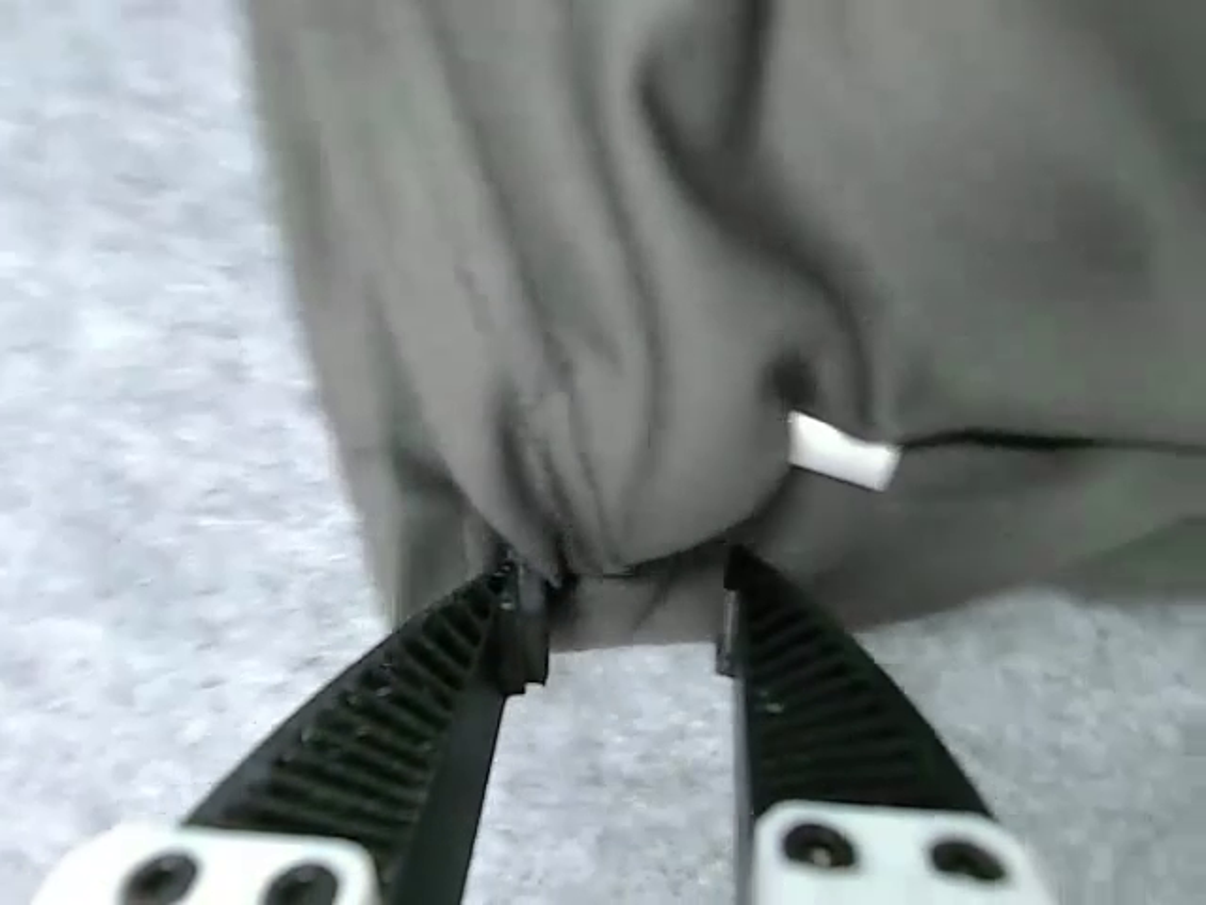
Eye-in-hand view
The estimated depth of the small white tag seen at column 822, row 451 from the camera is 12cm.
